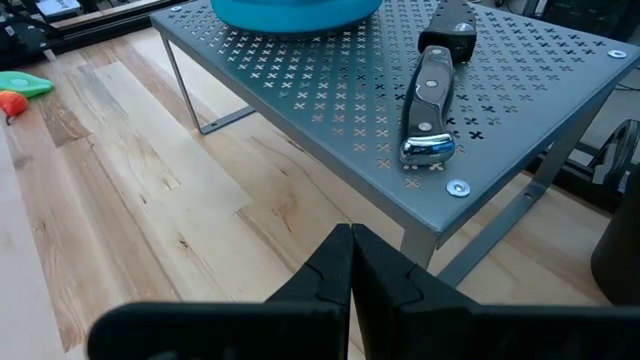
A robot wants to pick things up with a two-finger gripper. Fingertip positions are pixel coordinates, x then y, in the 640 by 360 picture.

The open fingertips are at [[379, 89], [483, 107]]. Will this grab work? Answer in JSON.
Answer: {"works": true}

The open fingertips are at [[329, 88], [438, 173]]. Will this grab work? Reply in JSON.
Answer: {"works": false, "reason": "slips"}

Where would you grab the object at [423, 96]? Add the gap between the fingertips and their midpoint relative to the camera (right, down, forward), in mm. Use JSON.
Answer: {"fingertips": [[383, 99], [473, 108]], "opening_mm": 47, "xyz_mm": [57, -41, 172]}

